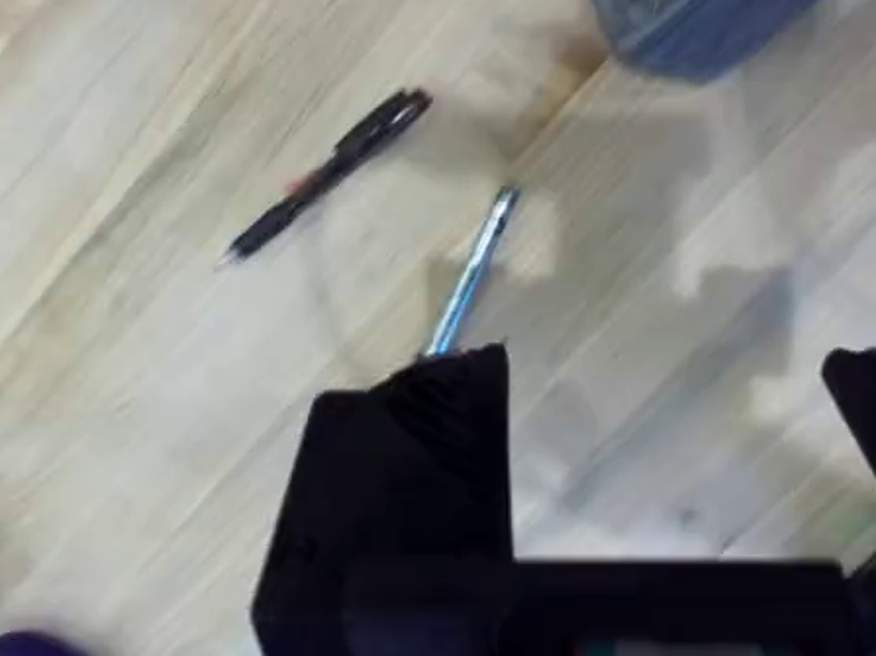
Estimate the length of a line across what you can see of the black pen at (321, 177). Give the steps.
True size: about 13.8 cm
Endpoints: (222, 263), (421, 92)
Size in the image = sqrt((421 - 222)^2 + (263 - 92)^2) = 262 px
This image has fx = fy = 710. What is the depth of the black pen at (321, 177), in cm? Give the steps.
Depth = focal length * true size / size in the image = 710 * 13.8 / 262 = 37.4 cm
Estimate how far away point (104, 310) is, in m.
0.38
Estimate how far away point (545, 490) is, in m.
0.39
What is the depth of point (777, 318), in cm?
37.0
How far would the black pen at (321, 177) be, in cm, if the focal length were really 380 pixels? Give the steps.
Depth = focal length * true size / size in the image = 380 * 13.8 / 262 = 20.0 cm
